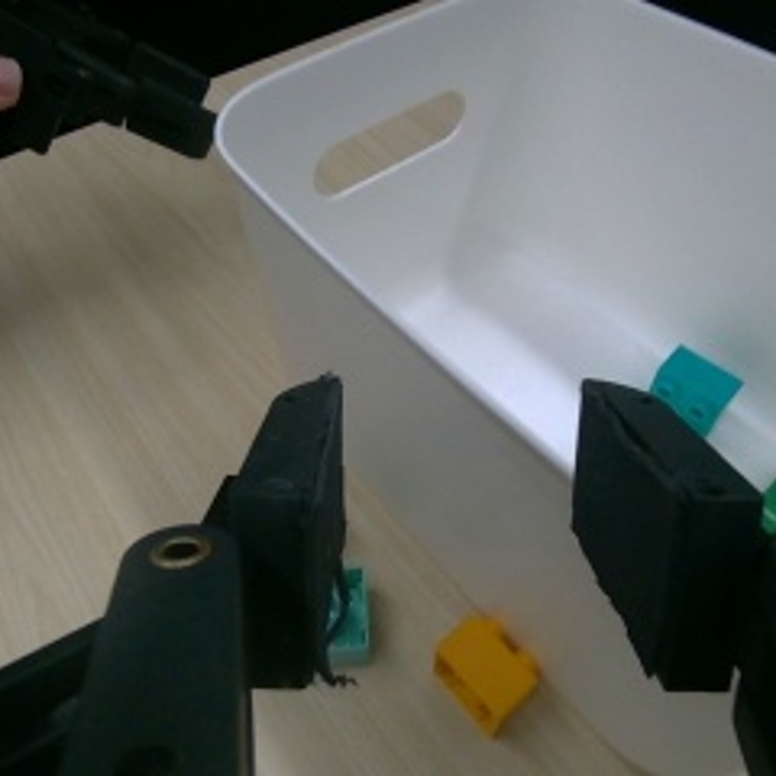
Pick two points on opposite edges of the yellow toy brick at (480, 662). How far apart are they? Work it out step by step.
Real size: about 3.2 cm
Endpoints: (454, 631), (519, 707)
Apparent size = sqrt((519 - 454)^2 + (707 - 631)^2) = 100 px
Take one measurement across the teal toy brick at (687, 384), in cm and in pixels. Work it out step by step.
Real size: about 3.0 cm
Endpoints: (663, 367), (724, 409)
Apparent size = sqrt((724 - 663)^2 + (409 - 367)^2) = 74 px
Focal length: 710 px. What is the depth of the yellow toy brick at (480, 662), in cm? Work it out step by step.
Depth = focal length * real size / apparent size = 710 * 3.2 / 100 = 22.7 cm
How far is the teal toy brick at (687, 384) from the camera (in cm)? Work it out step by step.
Depth = focal length * real size / apparent size = 710 * 3.0 / 74 = 28.8 cm
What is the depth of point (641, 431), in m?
0.085
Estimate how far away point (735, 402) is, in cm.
33.0
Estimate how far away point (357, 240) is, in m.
0.322
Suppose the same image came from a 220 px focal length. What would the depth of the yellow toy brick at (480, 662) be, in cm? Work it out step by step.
Depth = focal length * real size / apparent size = 220 * 3.2 / 100 = 7.0 cm
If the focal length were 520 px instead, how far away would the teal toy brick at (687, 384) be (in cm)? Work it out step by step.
Depth = focal length * real size / apparent size = 520 * 3.0 / 74 = 21.1 cm
